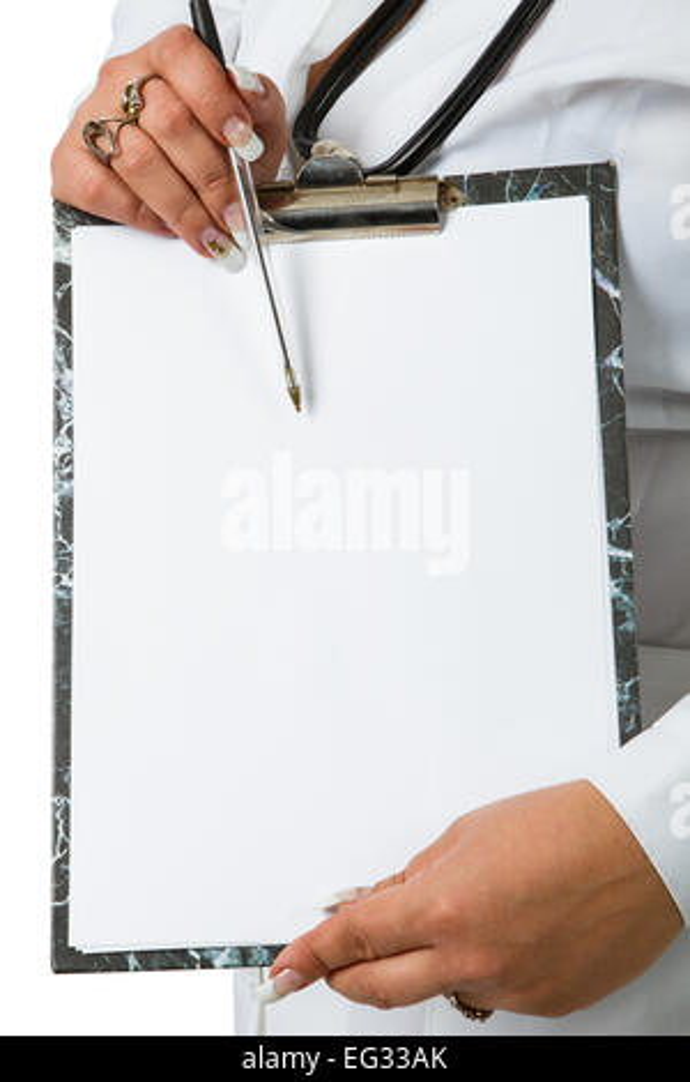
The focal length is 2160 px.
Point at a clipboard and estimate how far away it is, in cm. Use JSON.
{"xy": [612, 475], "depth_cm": 83.3}
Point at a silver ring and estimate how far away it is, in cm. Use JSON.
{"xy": [116, 123], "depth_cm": 85.7}
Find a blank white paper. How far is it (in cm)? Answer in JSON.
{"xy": [325, 565], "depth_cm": 84.9}
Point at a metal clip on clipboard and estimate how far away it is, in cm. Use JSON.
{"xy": [350, 201], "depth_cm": 85.3}
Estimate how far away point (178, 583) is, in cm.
85.3
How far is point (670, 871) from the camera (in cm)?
80.1
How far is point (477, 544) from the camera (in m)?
0.842
